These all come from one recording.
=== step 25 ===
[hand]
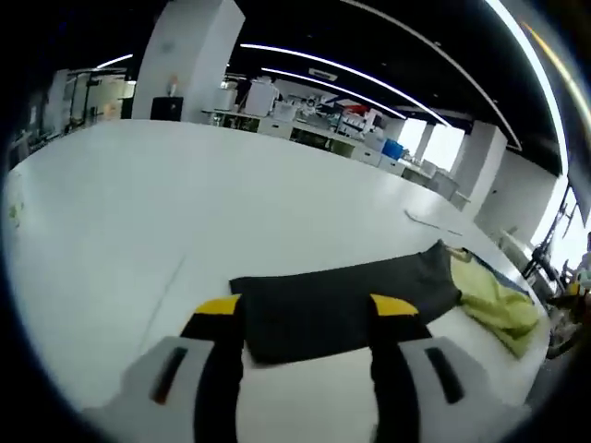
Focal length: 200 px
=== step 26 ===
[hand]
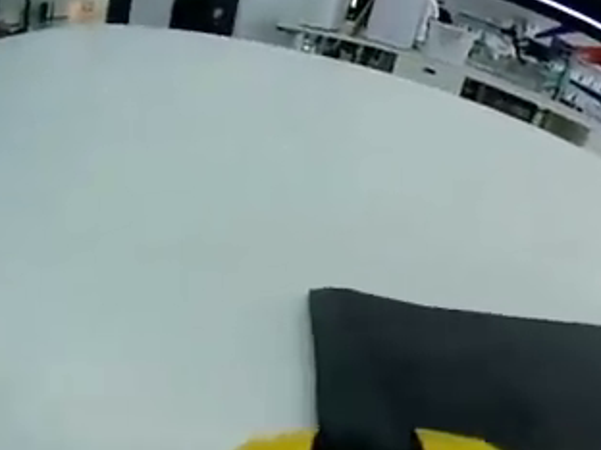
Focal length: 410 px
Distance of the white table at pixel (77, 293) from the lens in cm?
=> 15.8cm
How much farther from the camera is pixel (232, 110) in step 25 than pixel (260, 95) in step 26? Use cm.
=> 154.7cm
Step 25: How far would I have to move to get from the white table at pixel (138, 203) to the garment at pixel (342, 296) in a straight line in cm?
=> 30.9cm
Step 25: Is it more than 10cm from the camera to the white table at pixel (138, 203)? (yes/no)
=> Yes
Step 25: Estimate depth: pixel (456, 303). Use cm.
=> 21.3cm
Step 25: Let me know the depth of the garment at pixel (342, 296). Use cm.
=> 19.3cm
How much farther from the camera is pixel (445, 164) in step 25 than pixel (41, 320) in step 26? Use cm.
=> 428.6cm
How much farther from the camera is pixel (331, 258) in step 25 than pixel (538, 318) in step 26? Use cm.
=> 5.4cm
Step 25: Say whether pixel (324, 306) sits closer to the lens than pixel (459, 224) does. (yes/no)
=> Yes
